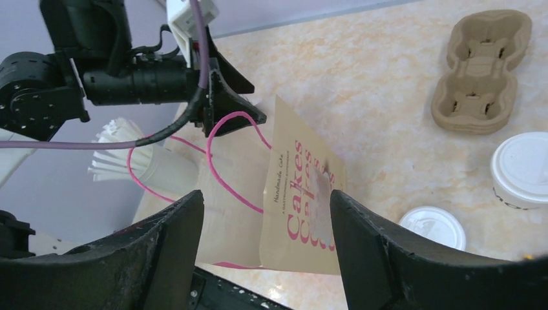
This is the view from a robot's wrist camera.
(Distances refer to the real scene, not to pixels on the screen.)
From point [106, 39] to point [147, 114] it is 684 millimetres.
The segment joining point [159, 173] and point [46, 229] has a length of 342 millimetres.
The depth of point [453, 62] is 470 millimetres.
From the lens, point [159, 173] is about 675 millimetres away.
The camera's distance to point [46, 229] is greater than its distance to point [401, 287] by 639 millimetres.
Point [147, 114] is at a depth of 906 millimetres.
As for point [106, 39] and point [508, 35], the farther away is point [508, 35].
Straight-line distance, point [453, 62] to point [401, 287]: 522 millimetres.
